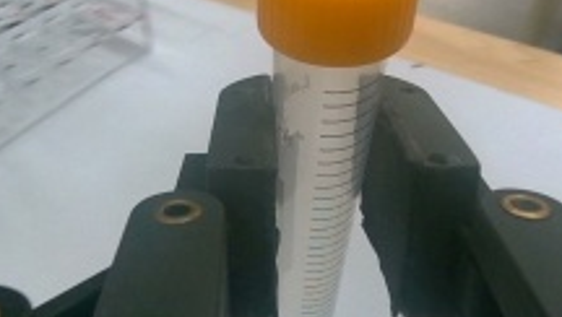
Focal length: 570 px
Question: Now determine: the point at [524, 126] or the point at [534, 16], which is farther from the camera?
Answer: The point at [534, 16]

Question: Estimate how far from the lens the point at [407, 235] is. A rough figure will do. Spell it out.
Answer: Three inches

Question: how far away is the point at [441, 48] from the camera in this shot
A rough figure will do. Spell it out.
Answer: Seventeen inches

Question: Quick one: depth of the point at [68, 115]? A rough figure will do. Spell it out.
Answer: Thirteen inches

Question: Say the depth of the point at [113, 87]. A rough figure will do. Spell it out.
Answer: Fourteen inches

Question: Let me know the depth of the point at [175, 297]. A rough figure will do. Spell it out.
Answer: Two inches

